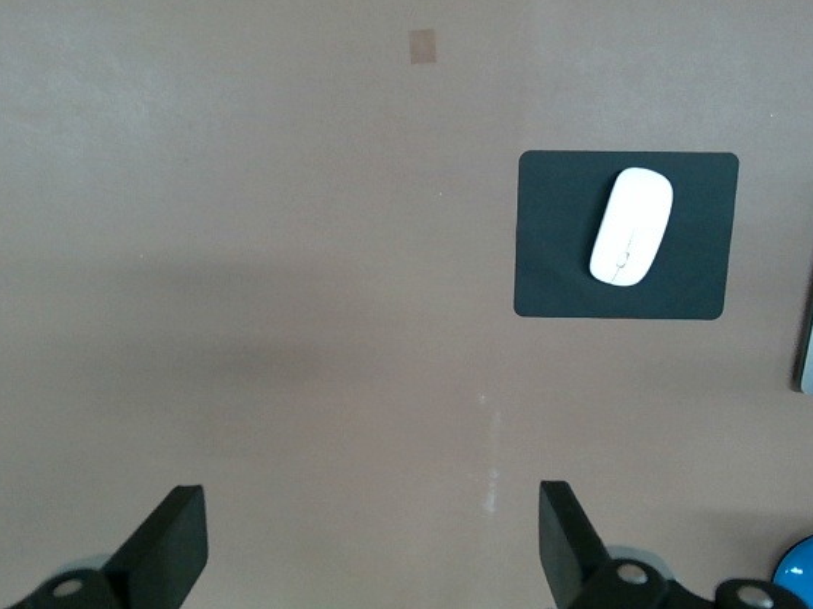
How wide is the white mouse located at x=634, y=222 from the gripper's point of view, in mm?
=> roughly 58 millimetres
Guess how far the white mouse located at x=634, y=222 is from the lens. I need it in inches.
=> Roughly 20.6 inches.
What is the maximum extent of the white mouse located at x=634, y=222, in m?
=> 0.111 metres.
